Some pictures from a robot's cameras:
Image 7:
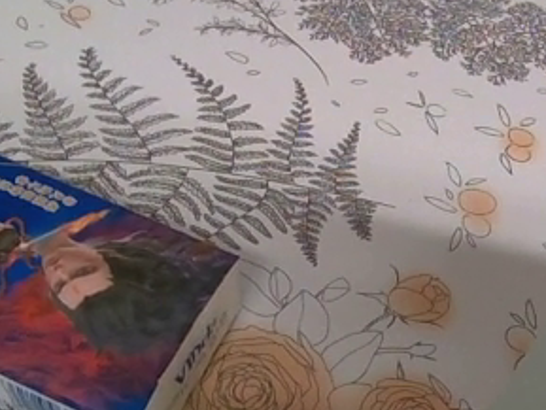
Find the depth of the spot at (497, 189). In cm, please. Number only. 24.2
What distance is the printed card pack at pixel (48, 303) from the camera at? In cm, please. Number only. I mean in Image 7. 17.4
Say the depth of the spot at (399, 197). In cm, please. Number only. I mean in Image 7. 23.7
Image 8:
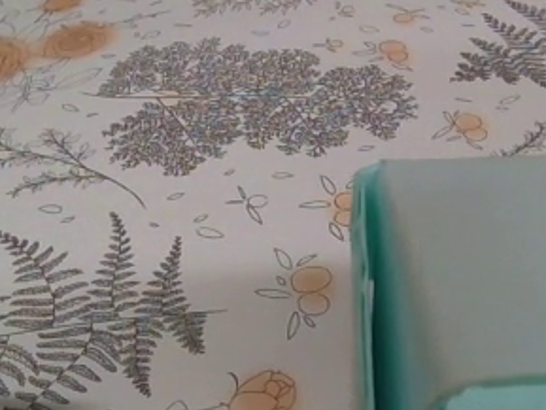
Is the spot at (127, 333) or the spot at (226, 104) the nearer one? spot at (127, 333)
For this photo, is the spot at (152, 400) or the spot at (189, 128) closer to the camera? spot at (152, 400)
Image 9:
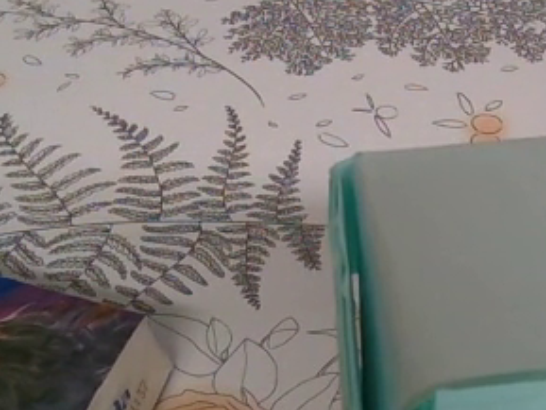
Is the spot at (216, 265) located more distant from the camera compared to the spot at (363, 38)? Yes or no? No.
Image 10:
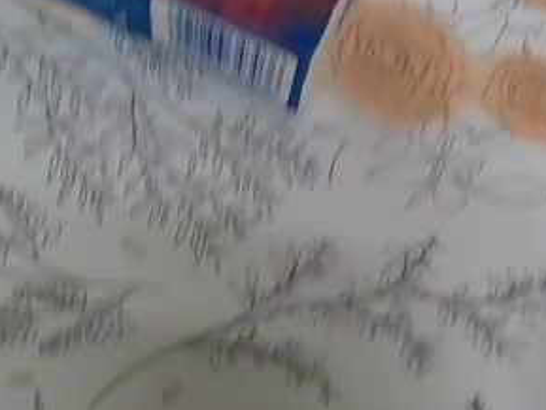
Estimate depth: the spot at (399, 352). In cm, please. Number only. 16.6
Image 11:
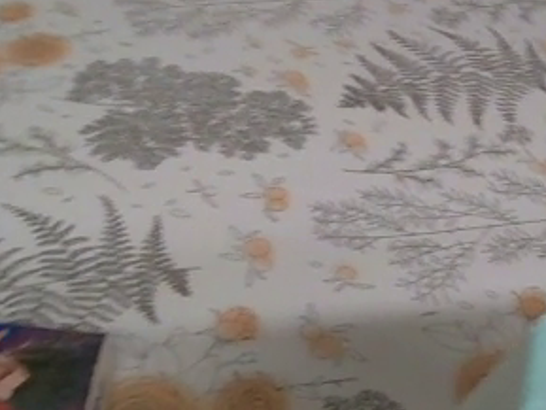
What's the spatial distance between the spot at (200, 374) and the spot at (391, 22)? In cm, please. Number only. 29.1
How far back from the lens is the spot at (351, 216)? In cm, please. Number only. 36.6
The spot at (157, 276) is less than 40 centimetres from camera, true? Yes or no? Yes.
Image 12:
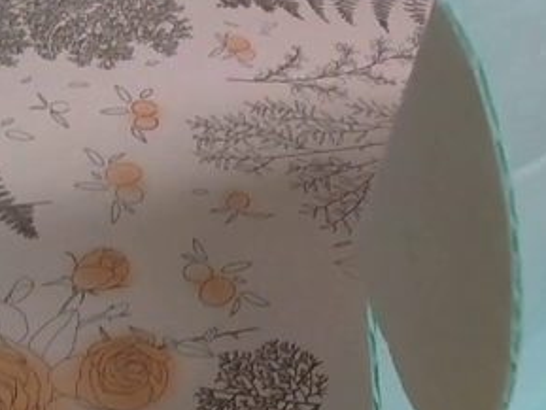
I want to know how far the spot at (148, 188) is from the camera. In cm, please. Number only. 28.1
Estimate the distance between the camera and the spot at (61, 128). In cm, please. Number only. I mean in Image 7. 24.6
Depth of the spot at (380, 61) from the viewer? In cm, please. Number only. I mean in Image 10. 19.8
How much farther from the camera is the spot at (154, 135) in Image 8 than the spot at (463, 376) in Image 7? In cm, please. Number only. 9.8
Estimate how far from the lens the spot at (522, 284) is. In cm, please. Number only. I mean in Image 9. 6.6
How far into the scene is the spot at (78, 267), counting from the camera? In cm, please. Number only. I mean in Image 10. 16.6
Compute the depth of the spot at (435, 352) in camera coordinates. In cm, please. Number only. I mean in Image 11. 31.3
